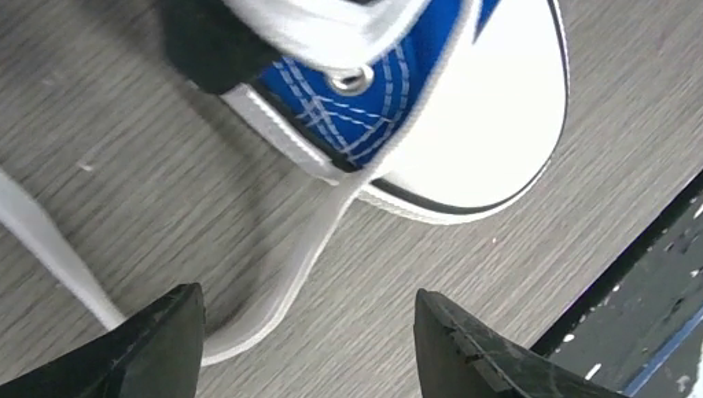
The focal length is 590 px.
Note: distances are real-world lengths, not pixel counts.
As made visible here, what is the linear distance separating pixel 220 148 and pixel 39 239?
53mm

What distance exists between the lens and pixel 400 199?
157mm

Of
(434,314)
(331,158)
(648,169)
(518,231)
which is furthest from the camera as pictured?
(648,169)

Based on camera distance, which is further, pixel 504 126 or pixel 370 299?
pixel 370 299

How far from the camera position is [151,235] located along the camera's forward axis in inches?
6.38

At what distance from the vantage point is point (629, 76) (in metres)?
0.234

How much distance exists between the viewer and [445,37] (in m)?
0.135

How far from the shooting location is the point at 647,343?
28.8 cm

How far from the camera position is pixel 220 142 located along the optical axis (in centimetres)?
16.4

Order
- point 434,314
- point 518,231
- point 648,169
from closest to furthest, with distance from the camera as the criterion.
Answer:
point 434,314 → point 518,231 → point 648,169

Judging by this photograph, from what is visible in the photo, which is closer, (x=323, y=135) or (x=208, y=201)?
(x=323, y=135)

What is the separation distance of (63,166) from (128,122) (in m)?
0.020

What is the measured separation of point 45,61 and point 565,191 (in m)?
0.186

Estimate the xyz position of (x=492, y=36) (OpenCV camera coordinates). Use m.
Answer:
(0.034, -0.039, 0.147)

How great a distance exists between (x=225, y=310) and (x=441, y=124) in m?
0.086

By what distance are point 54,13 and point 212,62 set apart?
68mm

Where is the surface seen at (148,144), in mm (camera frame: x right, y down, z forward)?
(-54, -14, 155)

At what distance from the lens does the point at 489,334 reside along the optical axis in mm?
109

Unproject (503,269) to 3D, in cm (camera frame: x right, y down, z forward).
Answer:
(5.8, 2.7, 23.1)

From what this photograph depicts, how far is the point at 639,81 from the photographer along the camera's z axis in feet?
0.780

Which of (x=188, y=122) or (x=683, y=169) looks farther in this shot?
(x=683, y=169)

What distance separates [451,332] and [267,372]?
10.1cm

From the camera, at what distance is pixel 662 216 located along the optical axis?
27.1 centimetres
